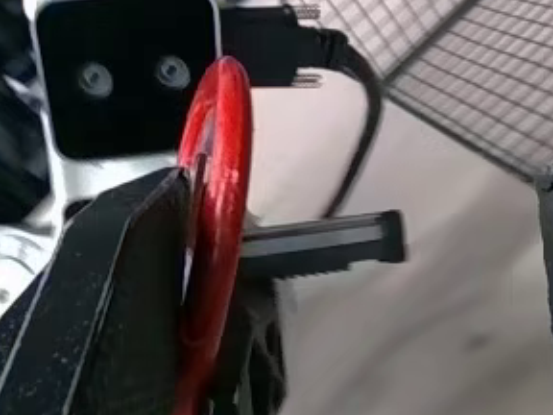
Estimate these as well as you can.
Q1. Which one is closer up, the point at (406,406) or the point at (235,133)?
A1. the point at (235,133)

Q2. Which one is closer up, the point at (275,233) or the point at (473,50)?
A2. the point at (275,233)

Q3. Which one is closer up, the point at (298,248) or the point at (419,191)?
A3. the point at (298,248)

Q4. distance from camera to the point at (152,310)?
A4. 8.4 cm

